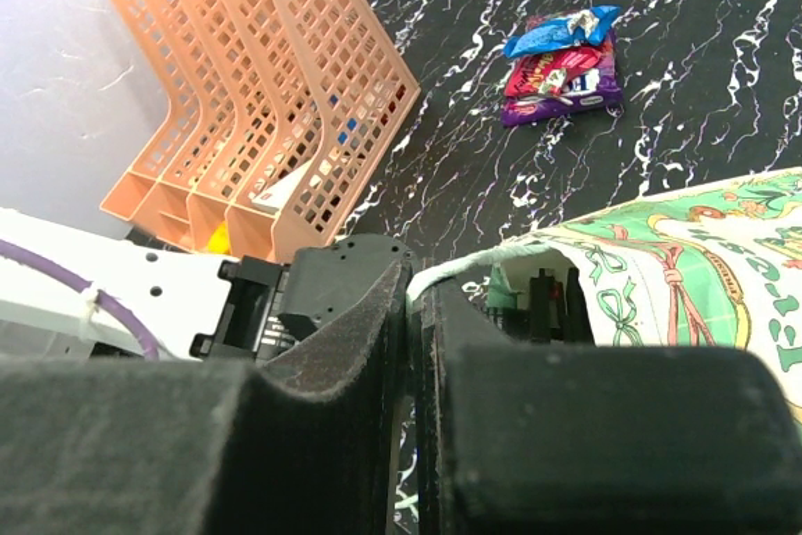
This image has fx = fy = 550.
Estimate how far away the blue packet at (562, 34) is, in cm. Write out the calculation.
Real span ≈ 11.9 cm
Edges: (503, 51), (613, 21)
Apparent span = √((613 − 503)² + (51 − 21)²) = 114 px
Depth = focal length × real span ÷ apparent span = 550 × 11.9 ÷ 114 = 57.4 cm
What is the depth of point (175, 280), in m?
0.30
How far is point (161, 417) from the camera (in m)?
0.03
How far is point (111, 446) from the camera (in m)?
0.03
